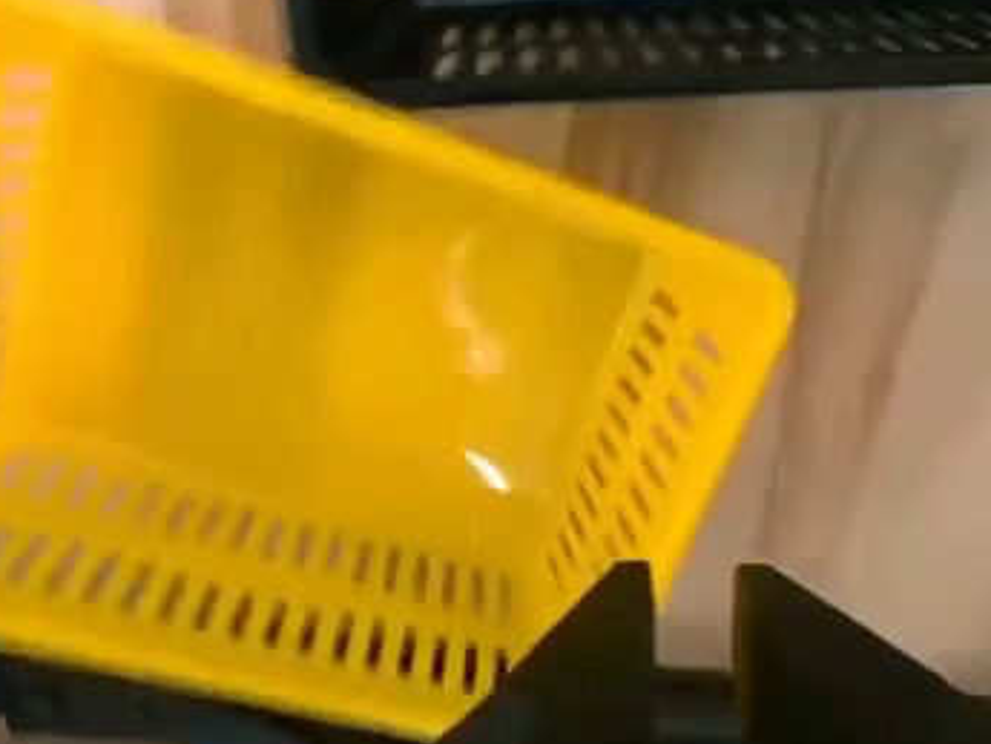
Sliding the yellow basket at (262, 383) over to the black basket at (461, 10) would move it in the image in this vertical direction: up.
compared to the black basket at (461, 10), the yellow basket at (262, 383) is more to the left in this shot.
